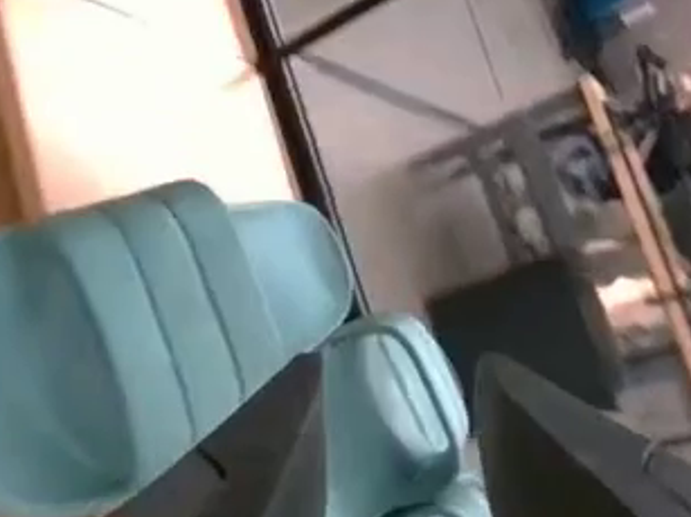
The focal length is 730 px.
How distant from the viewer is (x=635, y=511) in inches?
2.42

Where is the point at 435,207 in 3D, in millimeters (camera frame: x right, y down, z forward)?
(393, -222, 3204)

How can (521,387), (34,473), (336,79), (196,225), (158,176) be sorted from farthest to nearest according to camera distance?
1. (336,79)
2. (158,176)
3. (196,225)
4. (34,473)
5. (521,387)

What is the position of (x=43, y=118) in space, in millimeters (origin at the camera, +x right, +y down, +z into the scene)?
(-125, -58, 303)

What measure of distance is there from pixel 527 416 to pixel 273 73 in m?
0.506

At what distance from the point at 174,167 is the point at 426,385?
20.8 cm

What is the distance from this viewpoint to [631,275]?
3.097 meters

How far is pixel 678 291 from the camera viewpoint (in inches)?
114.57

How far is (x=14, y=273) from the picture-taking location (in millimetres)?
242

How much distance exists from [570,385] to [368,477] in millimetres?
2351

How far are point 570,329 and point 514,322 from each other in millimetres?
206

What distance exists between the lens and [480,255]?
3449mm

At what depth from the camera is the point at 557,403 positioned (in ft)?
0.278

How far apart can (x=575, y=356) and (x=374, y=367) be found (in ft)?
7.662

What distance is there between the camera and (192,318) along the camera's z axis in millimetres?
278

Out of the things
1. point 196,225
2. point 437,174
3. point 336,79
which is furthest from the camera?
point 437,174

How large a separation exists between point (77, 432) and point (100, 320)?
0.131 ft

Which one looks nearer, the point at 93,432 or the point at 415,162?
the point at 93,432

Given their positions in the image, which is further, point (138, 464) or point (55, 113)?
point (55, 113)

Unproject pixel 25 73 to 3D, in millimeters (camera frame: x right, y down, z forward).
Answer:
(-132, -77, 302)

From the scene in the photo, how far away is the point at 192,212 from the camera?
282 mm

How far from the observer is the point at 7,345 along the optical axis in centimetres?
24.2
